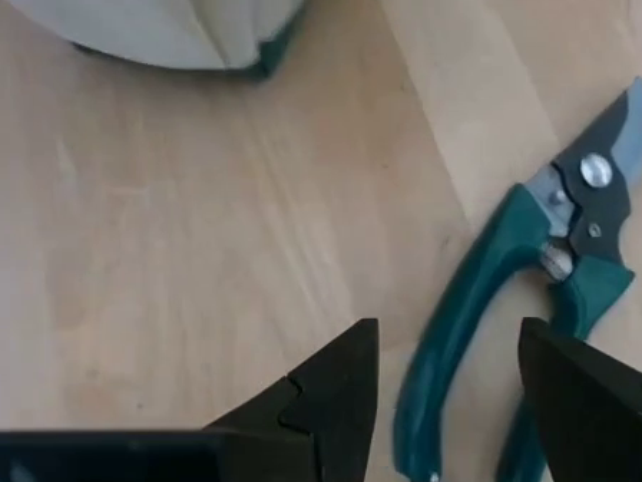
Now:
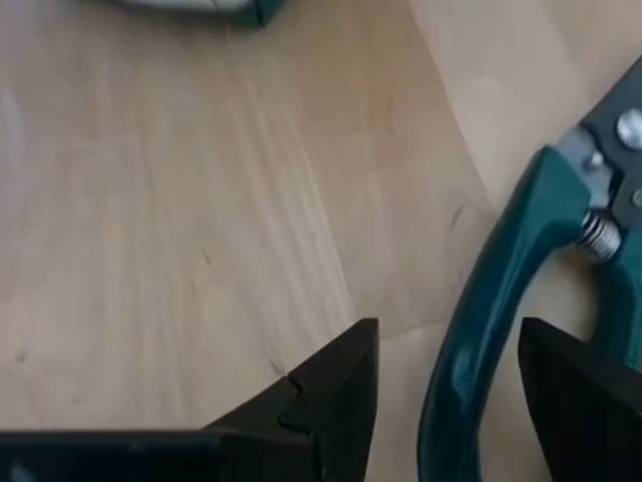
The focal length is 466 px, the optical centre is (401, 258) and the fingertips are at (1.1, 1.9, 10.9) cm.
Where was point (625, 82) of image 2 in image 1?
[591, 131]
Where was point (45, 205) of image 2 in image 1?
[99, 243]
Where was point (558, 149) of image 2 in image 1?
[527, 186]
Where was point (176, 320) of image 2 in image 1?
[215, 339]
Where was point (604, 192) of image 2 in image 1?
[564, 223]
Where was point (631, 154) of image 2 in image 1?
[591, 191]
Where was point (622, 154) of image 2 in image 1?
[583, 191]
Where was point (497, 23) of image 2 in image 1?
[478, 69]
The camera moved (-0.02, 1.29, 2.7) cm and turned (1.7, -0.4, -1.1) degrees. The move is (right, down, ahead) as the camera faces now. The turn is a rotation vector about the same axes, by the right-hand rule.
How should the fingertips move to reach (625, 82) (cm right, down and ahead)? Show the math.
In image 1: (591, 131)
Lens distortion: small
Without the rotation = (591, 131) rotated by (-1.7, 0.4, 1.1) degrees = (596, 149)
Disparity in y = 149 - 82 = 67 px
Pixels from centre = 149 - 258 = -109 px
Depth = (focal length * move down - pixels from centre * move ahead) / disparity = (466 * 1.29 - (-109) * 2.7) / 67 = (601.14 - (-294.3)) / 67 = 895.44 / 67 = 13.4 cm
Right of the camera = (x - centre x) * depth / focal length = (625 - 401) * 13.4 / 466 = 6.4 cm
Down from the camera = (y - centre y) * depth / focal length = (82 - 258) * 13.4 / 466 = -5.1 cm
Offset = (right, down, depth) - fingertips = (6.4, -5.1, 13.4) - (1.1, 1.9, 10.9) = (5.3, -7.0, 2.5) cm
Between the fingers? no
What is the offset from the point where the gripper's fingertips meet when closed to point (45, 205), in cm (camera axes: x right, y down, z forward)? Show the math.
In image 1: (99, 243)
Lens distortion: small
Without the rotation = (99, 243) rotated by (-1.7, 0.4, 1.1) degrees = (104, 251)
Disparity in x = 104 - 45 = 59 px
Pixels from centre = 104 - 401 = -297 px
Depth = (focal length * move right - pixels from centre * move ahead) / disparity = (466 * (-0.02) - (-297) * 2.7) / 59 = (-9.32 - (-801.9)) / 59 = 792.58 / 59 = 13.4 cm
Right of the camera ≈ -10.4 cm
Down from the camera ≈ -1.5 cm
Offset = (right, down, depth) - fingertips = (-10.4, -1.5, 13.4) - (1.1, 1.9, 10.9) = (-11.5, -3.4, 2.5) cm
Between the fingers? no
